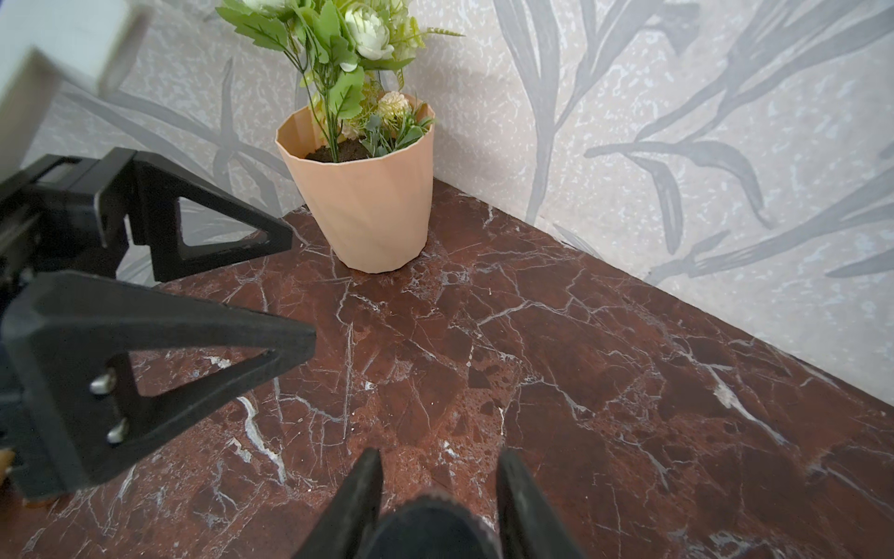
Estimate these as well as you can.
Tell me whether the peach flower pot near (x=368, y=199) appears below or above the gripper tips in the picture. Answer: above
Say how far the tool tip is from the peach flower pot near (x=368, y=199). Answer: 312 millimeters
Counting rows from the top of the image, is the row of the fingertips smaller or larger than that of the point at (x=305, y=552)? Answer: smaller
